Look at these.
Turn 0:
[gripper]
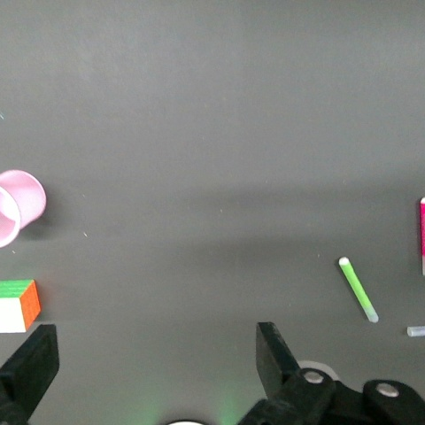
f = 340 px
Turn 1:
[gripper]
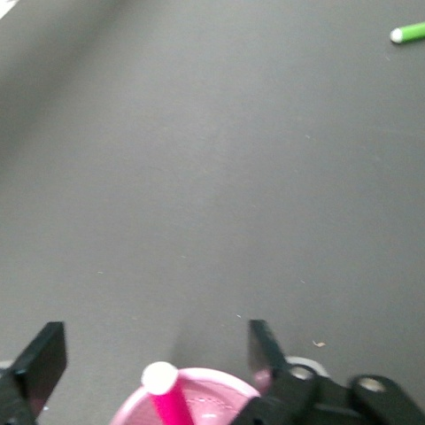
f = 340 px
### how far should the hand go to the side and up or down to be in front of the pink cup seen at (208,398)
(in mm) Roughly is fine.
Right by 26 millimeters, then down by 37 millimeters.

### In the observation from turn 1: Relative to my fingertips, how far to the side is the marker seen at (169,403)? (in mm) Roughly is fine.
Right by 6 millimeters.

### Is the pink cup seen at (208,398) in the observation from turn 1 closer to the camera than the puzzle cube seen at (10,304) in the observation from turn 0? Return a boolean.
True

